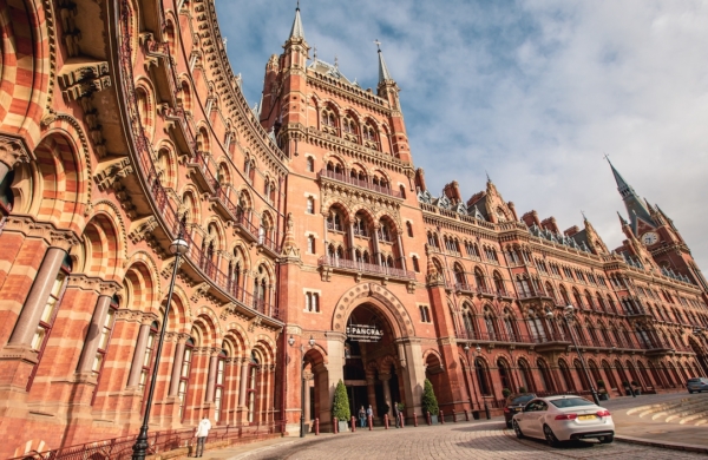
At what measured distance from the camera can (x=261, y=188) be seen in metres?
24.2

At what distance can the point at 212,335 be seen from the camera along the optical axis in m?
16.0

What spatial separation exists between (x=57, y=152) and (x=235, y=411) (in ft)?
43.4

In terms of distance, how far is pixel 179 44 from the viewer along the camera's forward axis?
15.8m

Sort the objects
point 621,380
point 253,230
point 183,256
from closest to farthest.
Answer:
point 183,256 < point 253,230 < point 621,380

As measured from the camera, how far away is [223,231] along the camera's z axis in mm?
18109

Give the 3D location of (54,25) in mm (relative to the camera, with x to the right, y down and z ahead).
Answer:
(-5764, -3945, 7020)

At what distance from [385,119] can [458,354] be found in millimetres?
23937

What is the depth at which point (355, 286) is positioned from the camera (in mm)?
26250

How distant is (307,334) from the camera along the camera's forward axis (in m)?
22.9

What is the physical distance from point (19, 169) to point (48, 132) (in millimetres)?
1154

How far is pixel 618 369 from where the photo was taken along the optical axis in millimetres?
41219

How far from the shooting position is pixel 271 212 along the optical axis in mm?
24766

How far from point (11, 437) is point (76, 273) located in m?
4.21

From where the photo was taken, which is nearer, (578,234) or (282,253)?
(282,253)

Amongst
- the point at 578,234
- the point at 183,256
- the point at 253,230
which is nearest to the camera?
the point at 183,256

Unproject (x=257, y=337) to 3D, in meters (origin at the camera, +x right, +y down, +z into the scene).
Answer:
(-5.12, 5.75, 19.41)

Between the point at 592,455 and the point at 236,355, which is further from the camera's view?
the point at 236,355

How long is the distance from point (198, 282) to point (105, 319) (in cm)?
465

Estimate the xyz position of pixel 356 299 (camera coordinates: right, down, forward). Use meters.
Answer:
(0.21, 4.93, 26.03)

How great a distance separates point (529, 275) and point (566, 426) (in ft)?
107

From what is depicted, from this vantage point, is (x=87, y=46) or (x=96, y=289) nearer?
(x=87, y=46)

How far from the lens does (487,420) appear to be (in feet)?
76.1
